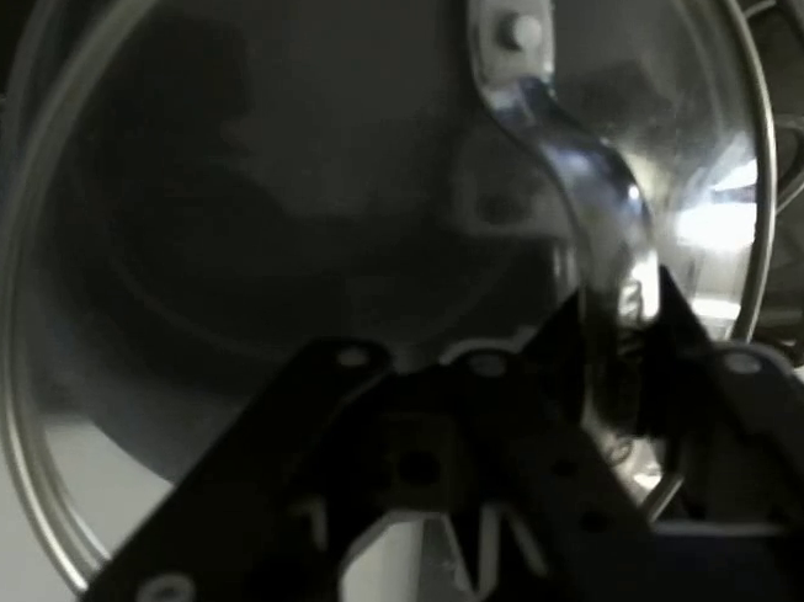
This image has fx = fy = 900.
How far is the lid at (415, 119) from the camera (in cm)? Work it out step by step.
Actual size ≈ 15.0 cm
Edges: (3, 229), (745, 32)
Size in pixels = √((745 - 3)² + (229 - 32)²) = 768 px
Distance from the camera = focal length × actual size / size in pixels = 900 × 15.0 / 768 = 17.6 cm
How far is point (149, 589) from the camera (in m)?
0.084
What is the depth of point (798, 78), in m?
0.367
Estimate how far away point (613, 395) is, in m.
0.120
